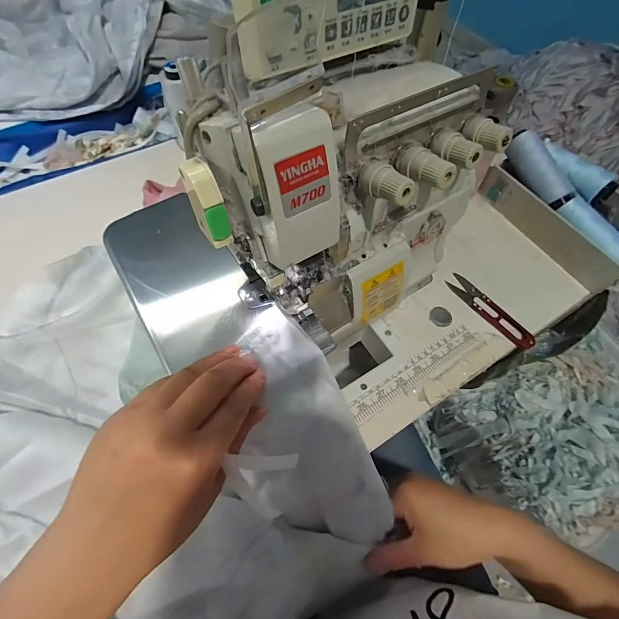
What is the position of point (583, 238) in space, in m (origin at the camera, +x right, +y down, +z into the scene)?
(0.337, -0.087, 0.418)

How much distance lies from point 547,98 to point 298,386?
2142mm

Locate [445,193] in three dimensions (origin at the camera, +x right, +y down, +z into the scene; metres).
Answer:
(0.126, -0.107, 0.313)

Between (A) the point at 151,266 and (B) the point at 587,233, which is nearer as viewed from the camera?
(A) the point at 151,266

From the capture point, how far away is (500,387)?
770 mm

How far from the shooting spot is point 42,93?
1.959 feet

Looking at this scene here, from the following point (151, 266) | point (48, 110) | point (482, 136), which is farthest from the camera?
point (48, 110)

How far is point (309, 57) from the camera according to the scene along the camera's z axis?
0.244 meters

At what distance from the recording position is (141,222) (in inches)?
12.60

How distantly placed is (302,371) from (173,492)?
11.7 cm

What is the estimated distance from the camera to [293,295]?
0.278 metres

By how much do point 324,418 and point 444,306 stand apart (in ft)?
0.736

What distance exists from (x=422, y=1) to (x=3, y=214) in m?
0.683

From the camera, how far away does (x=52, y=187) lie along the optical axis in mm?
490

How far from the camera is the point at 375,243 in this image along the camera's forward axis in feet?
1.026

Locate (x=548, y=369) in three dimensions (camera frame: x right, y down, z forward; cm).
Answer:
(52.5, 13.1, 74.7)

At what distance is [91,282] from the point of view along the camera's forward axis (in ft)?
1.287

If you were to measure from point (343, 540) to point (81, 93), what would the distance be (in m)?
0.810

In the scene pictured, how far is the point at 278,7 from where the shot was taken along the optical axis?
213 mm

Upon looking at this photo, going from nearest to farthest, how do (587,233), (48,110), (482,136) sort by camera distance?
(482,136), (587,233), (48,110)

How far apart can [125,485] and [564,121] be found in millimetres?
2225

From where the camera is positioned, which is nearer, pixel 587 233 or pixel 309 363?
pixel 309 363

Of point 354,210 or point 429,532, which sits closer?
point 354,210
